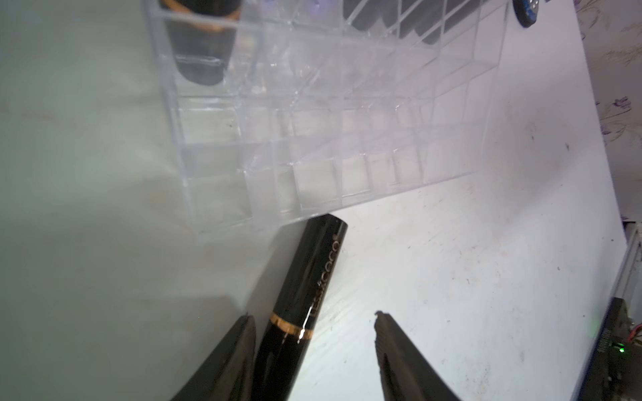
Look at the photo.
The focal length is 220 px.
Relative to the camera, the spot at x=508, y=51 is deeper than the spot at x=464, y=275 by 6.0 centimeters.
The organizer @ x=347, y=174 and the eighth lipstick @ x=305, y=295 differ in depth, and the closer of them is the eighth lipstick.
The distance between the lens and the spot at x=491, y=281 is 19.4 centimeters.
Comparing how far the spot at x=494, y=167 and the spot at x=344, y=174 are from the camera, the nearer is the spot at x=344, y=174.
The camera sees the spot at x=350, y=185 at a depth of 12.9 centimeters.
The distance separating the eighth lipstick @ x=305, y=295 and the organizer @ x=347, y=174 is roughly 6.4 centimeters.
